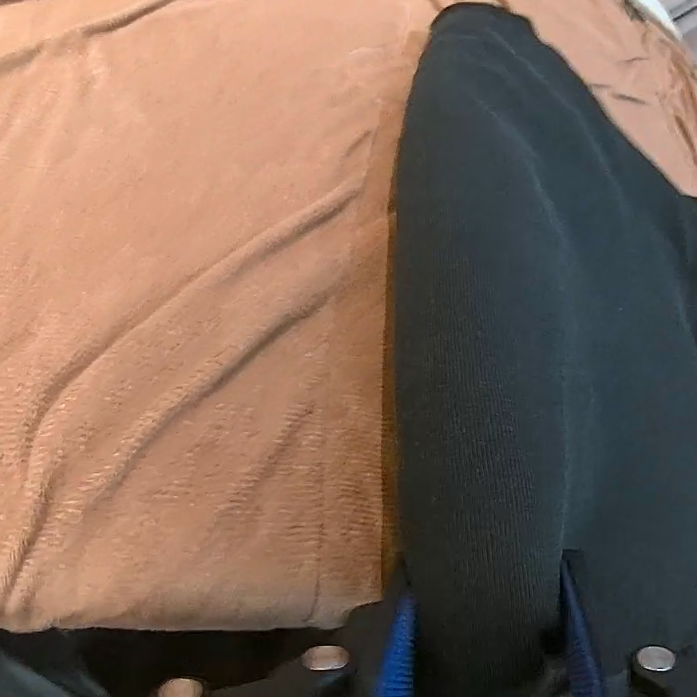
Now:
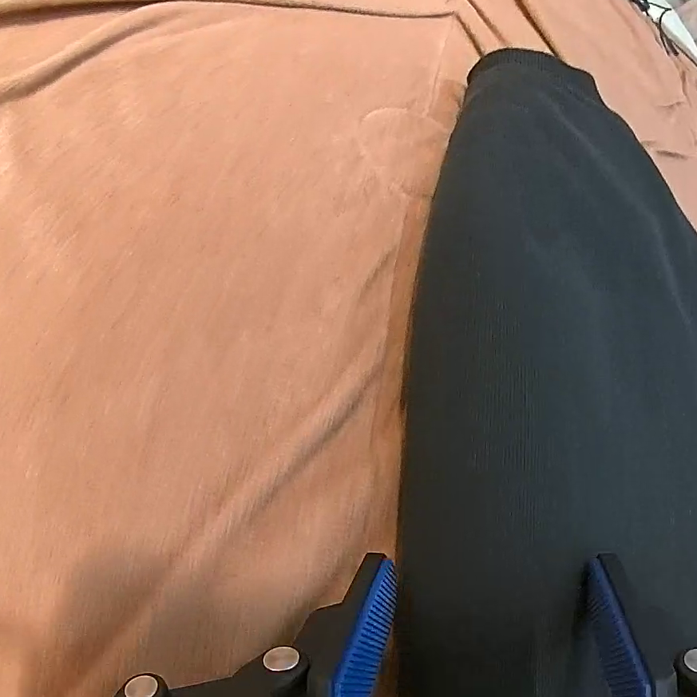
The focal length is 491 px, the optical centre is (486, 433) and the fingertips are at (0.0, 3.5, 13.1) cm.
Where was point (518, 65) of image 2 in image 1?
[470, 12]
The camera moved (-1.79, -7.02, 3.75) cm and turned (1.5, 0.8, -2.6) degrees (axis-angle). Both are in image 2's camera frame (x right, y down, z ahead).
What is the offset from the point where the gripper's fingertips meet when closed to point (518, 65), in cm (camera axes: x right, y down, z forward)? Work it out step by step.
Match in image 1: (470, 12)
Lens distortion: too large to triangulate
Depth ≈ 19.1 cm
Right of the camera ≈ 1.6 cm
Down from the camera ≈ -18.0 cm
Offset = (right, down, depth) - fingertips = (1.6, -18.0, 19.1) - (0.0, 3.5, 13.1) = (1.6, -21.5, 6.0) cm
Between the fingers? no
